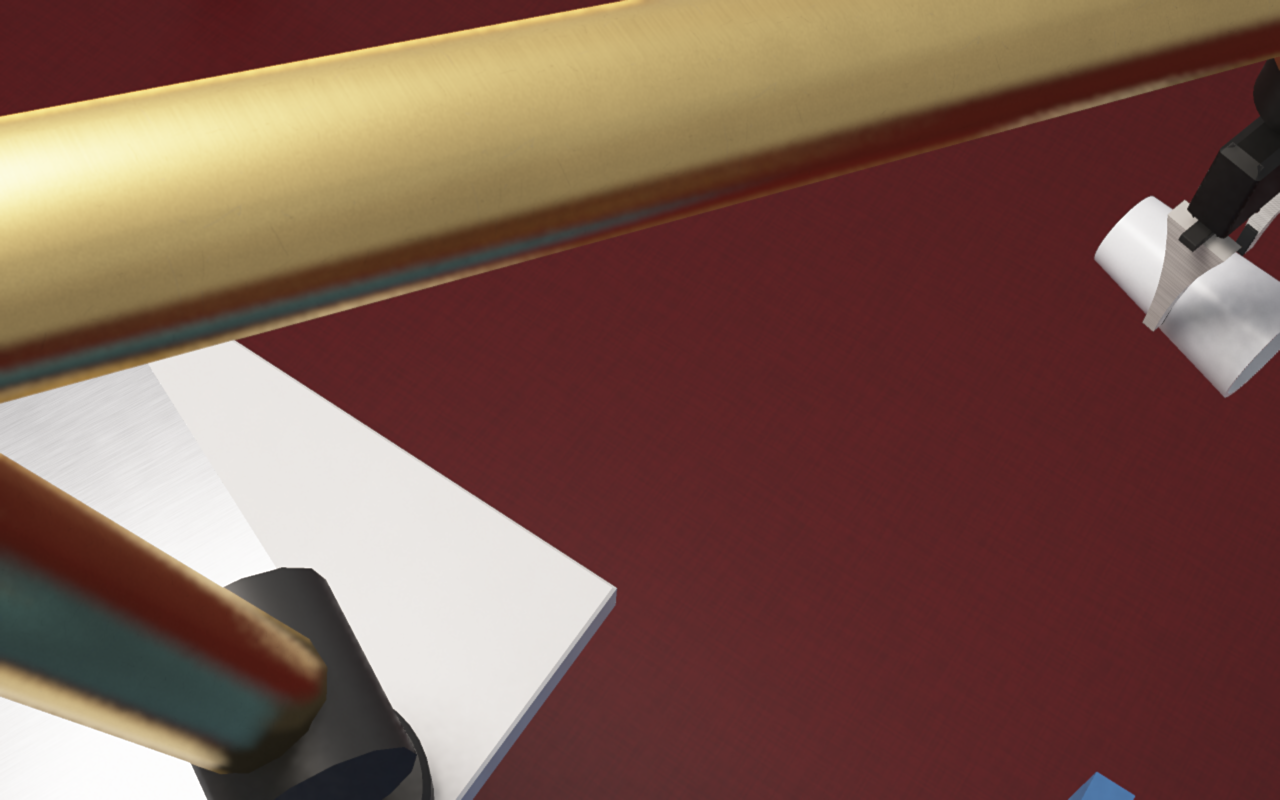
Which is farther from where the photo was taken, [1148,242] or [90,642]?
[1148,242]

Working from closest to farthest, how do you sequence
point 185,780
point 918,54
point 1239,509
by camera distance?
1. point 918,54
2. point 185,780
3. point 1239,509

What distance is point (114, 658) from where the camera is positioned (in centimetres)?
52.3

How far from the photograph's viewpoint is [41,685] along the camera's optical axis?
50.8 cm

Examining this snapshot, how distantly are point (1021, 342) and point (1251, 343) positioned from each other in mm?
1112

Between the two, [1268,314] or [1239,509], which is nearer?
[1268,314]

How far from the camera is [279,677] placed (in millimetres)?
635

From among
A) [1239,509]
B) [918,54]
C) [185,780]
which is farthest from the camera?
[1239,509]

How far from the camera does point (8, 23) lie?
2.144 meters

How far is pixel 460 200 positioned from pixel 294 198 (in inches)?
1.78

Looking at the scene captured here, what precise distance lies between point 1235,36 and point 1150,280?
0.337 meters

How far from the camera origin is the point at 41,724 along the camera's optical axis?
0.875 m

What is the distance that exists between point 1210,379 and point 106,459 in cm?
62.7

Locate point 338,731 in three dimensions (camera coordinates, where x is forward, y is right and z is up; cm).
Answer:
(67.4, -12.4, -13.6)

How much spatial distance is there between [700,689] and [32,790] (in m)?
0.978

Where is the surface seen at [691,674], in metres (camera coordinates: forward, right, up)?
(1.760, 0.055, -0.294)

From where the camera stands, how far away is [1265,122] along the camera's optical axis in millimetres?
766

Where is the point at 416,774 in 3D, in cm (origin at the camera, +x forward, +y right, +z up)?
(83.6, -11.4, -19.0)

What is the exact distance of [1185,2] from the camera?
0.560m

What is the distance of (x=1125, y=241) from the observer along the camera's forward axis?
0.914 metres

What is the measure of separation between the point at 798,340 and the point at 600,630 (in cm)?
43.8

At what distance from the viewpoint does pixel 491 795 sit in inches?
66.45
